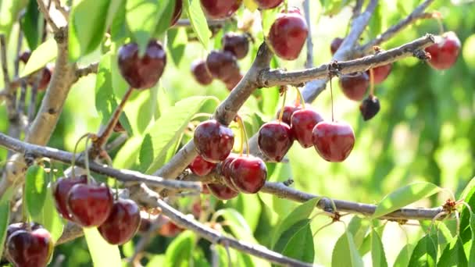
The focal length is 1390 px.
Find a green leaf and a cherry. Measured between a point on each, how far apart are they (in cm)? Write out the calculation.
Green leaf: pixel (167, 132), depth ≈ 75.8 cm
Cherry: pixel (288, 34), depth ≈ 72.1 cm
Difference across the image ≈ 8.2 cm
Depth difference = 75.8 - 72.1 = 3.7 cm
Total distance = sqrt(difference across the image^2 + depth difference^2) = sqrt(8.2^2 + 3.7^2) = 9.0 cm
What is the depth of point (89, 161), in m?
0.69
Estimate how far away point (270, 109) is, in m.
0.90
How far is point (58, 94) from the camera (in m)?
0.84
